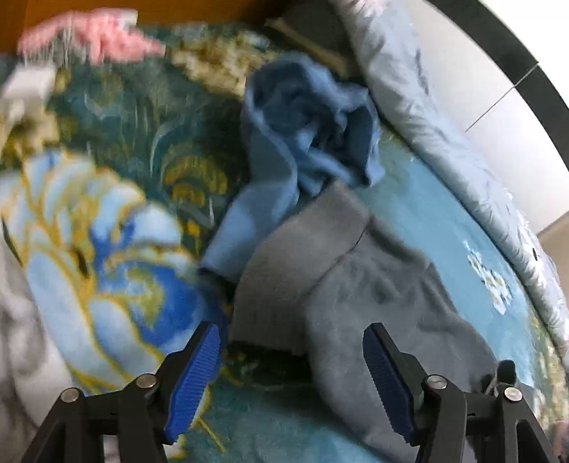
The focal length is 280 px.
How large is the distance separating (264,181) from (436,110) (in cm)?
92.4

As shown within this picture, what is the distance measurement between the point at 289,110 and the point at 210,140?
0.292ft

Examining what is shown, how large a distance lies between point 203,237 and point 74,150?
144 mm

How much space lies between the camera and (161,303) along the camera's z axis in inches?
6.54

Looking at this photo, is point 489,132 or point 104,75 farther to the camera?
point 489,132

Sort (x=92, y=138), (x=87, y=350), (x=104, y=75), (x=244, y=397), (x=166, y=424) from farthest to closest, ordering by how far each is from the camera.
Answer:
(x=104, y=75)
(x=92, y=138)
(x=244, y=397)
(x=87, y=350)
(x=166, y=424)

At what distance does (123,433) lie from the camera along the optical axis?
1.81 inches

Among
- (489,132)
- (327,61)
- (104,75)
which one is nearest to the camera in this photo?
(104,75)

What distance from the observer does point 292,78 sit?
26.7 cm

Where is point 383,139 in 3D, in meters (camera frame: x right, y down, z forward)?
(0.220, -0.209, 0.576)

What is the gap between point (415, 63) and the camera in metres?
0.692

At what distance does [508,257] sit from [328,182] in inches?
29.36

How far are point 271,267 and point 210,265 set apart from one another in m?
0.045

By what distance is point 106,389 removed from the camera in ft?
0.392

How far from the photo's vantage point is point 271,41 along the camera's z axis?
59.4cm

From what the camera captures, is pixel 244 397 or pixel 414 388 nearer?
pixel 414 388

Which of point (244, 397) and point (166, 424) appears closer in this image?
point (166, 424)

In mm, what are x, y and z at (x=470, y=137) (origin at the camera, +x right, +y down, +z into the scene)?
(1233, -655, 1501)

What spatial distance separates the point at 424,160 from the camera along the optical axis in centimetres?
62.2

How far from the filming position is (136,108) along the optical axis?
247mm

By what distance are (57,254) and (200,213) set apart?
12.0cm

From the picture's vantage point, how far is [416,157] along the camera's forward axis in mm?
631

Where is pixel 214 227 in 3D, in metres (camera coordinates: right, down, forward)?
(-0.057, -0.003, 0.222)
